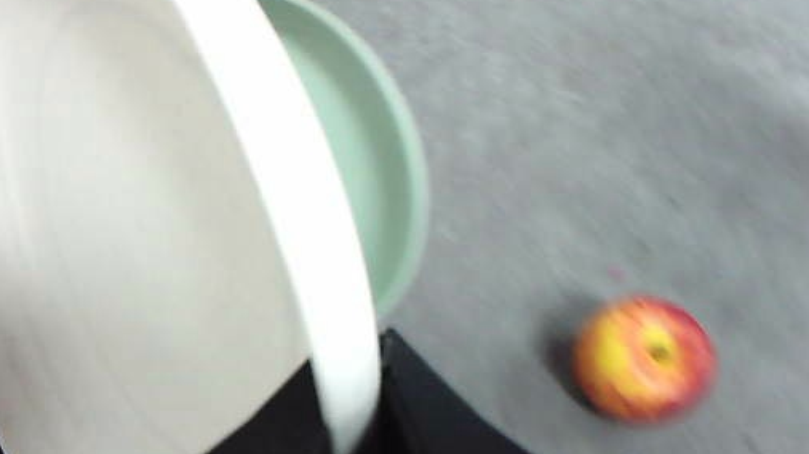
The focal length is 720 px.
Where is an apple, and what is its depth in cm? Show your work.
Position in the image: (645, 362)
Opposite edges: (582, 389), (702, 329)
Apparent size = √((702 − 582)² + (389 − 329)²) = 134 px
True size ≈ 7.8 cm
Depth = focal length × true size / apparent size = 720 × 7.8 / 134 = 41.9 cm
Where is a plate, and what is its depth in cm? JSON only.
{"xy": [357, 98], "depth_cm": 36.2}
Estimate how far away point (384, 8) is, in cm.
65.6
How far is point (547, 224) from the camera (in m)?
0.534
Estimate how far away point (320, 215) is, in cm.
9.3
